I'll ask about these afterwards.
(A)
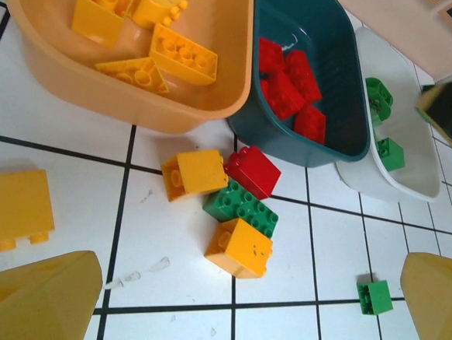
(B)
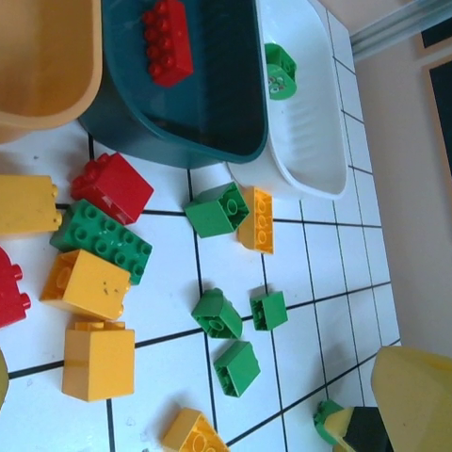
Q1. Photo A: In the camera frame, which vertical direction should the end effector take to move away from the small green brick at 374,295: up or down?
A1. up

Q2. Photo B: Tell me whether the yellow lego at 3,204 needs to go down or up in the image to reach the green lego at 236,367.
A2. down

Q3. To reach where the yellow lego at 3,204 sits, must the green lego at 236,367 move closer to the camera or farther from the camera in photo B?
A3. closer

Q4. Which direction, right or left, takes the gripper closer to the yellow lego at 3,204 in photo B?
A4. left

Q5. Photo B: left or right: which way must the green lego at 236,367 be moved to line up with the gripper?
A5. left

